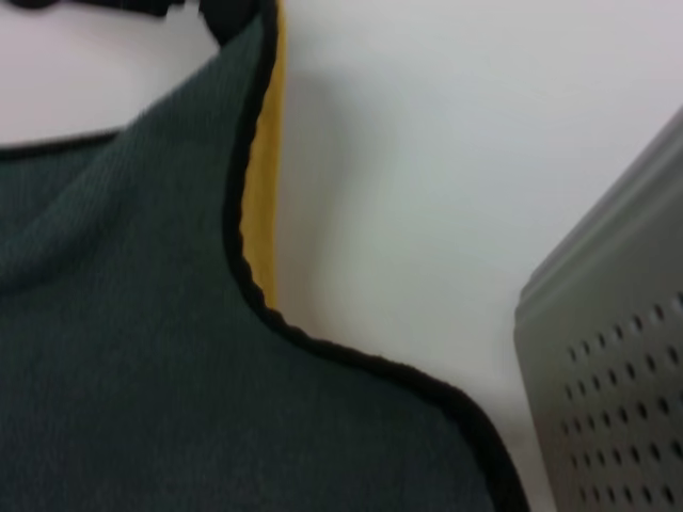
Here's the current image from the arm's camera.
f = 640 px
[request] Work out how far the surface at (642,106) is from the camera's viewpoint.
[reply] 33.5 centimeters
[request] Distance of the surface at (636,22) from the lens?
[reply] 35.5 centimeters
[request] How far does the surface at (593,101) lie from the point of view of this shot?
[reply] 33.7 centimeters
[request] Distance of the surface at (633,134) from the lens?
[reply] 32.9 centimeters
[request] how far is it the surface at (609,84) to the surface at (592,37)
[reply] 3.0 centimeters
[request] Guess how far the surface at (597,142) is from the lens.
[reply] 32.8 centimeters
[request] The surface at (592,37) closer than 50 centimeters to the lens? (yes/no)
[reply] yes
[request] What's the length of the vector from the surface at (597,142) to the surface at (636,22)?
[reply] 8.1 centimeters
